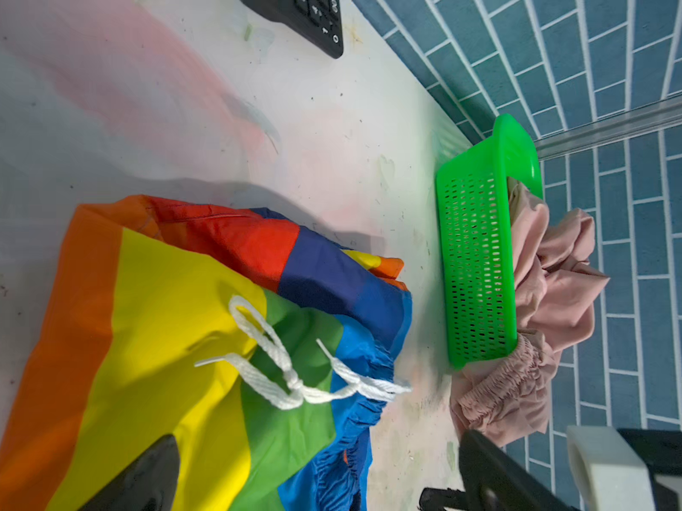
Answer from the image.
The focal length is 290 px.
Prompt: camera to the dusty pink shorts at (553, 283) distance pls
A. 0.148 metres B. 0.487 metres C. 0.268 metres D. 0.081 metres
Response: B

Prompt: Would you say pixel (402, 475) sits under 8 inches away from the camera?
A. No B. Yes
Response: A

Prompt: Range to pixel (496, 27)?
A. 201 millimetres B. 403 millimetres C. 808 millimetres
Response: B

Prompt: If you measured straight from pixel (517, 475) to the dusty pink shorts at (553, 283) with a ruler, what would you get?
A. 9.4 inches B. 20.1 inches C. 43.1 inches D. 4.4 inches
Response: B

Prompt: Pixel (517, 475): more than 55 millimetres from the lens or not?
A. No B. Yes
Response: B

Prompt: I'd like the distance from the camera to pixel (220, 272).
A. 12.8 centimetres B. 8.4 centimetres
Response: A

